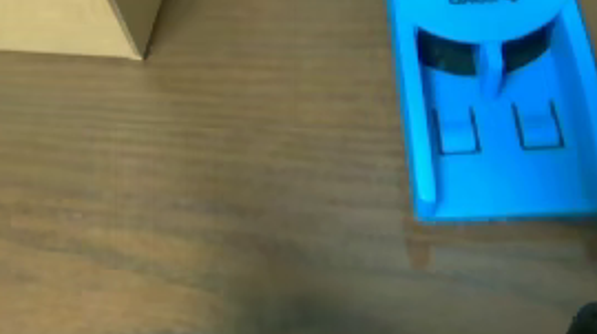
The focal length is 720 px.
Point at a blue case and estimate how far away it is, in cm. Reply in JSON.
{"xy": [511, 144], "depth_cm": 20.4}
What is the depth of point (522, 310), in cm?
18.8
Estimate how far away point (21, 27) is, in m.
0.257
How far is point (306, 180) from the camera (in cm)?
22.2
